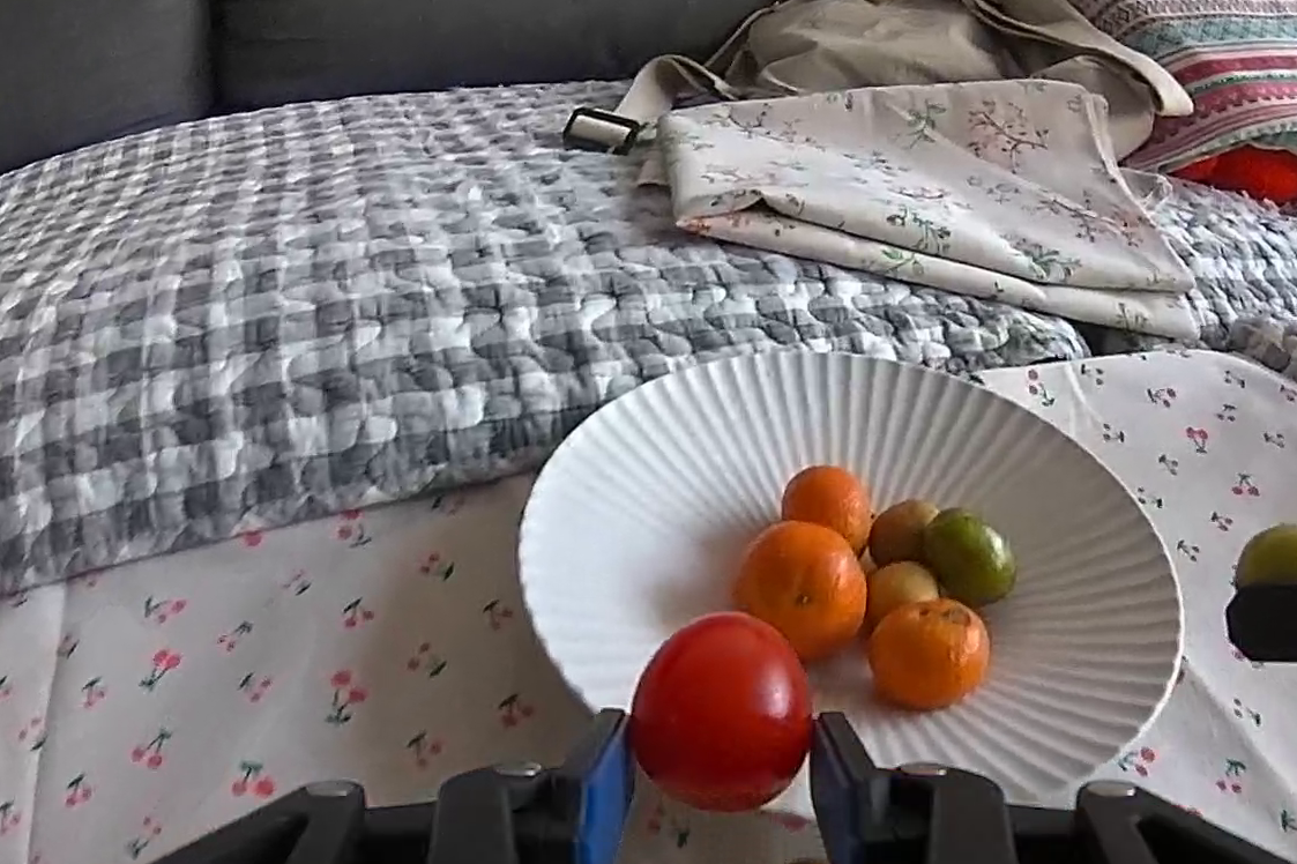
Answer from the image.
Question: Which one is farther, camera-wise: the orange tomato at pixel (802, 582) or the white ribbed plate at pixel (641, 515)?
Answer: The white ribbed plate.

Question: the green fruit at pixel (975, 567) or the striped cushion at pixel (1264, 61) nearer to camera
Answer: The green fruit.

Question: Wider than 5 cm? I mean the green fruit at pixel (975, 567). Reply YES or NO.
Answer: NO.

